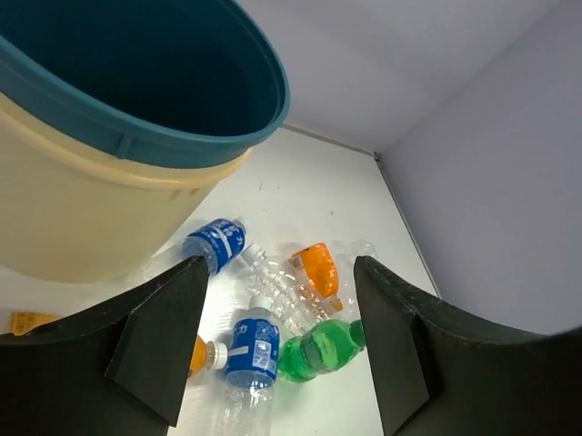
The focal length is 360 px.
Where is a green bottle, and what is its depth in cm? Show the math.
Location: (320, 347)
Endpoints: (313, 327), (329, 371)
Size in pixels = √((329 − 313)² + (371 − 327)²) = 47 px
Real size ≈ 5.7 cm
Depth = focal length × real size / size in pixels = 360 × 5.7 / 47 = 43.7 cm
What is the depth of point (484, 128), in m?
0.859
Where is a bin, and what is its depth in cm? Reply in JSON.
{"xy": [109, 213], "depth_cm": 27.5}
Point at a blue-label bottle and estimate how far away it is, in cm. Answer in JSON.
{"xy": [253, 350], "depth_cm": 42.5}
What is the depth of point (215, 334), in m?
0.470
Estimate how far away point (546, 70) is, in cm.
76.3
